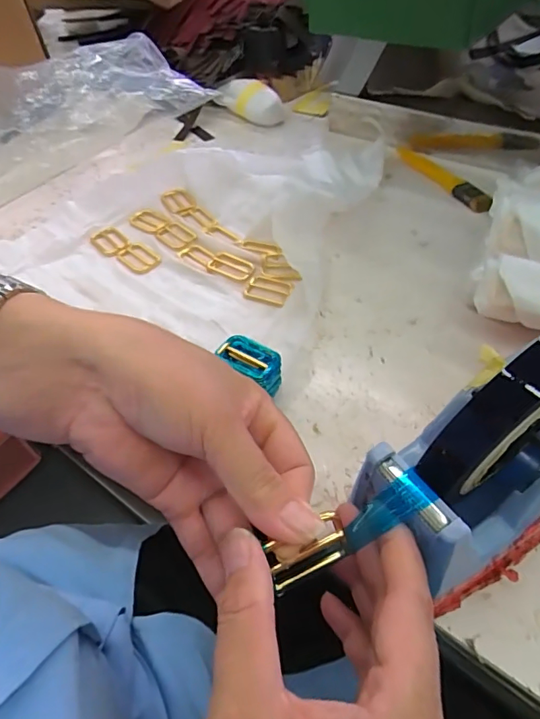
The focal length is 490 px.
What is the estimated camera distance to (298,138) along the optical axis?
0.67 meters

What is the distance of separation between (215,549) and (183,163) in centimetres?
44.7

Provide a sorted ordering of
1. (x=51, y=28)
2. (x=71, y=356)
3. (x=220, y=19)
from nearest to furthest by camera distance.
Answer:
(x=71, y=356) < (x=220, y=19) < (x=51, y=28)

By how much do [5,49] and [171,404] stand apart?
762mm

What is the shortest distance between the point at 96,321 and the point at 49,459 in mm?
1129

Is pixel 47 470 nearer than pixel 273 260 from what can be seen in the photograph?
No

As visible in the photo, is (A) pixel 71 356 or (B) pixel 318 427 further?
(B) pixel 318 427

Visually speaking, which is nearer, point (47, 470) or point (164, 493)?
point (164, 493)

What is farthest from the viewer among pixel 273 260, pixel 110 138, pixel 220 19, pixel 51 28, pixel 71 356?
pixel 51 28

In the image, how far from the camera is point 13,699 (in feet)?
0.62

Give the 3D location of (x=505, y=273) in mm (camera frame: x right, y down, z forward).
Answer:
(176, -64, 363)

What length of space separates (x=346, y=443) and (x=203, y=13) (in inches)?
35.23

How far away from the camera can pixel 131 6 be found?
891mm

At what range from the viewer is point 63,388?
210 mm

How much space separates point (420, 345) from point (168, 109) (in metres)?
0.52

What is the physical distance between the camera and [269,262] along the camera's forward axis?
47.8 cm

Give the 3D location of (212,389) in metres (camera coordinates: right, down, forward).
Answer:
(-0.025, 0.013, 0.215)

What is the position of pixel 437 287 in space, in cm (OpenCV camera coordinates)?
(15.3, -6.6, 44.5)

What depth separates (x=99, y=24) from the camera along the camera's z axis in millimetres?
1101

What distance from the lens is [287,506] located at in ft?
0.69

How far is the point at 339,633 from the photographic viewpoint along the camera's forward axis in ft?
0.82

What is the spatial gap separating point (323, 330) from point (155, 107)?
18.74 inches

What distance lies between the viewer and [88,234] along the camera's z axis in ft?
1.75
